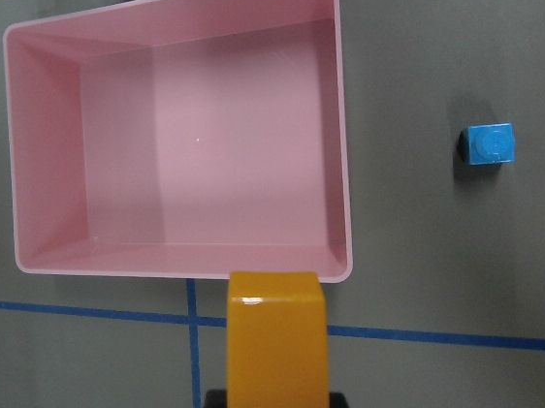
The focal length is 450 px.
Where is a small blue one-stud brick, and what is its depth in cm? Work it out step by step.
Position in the image: (486, 143)
Edges: (462, 145), (514, 142)
Span in pixels = √((514 − 462)² + (145 − 142)²) = 52 px
Real span ≈ 4.2 cm
Distance from the camera = focal length × real span ÷ span in pixels = 450 × 4.2 ÷ 52 = 36.3 cm
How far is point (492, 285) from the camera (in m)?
0.394
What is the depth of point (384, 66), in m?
0.418
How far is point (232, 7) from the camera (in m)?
0.403
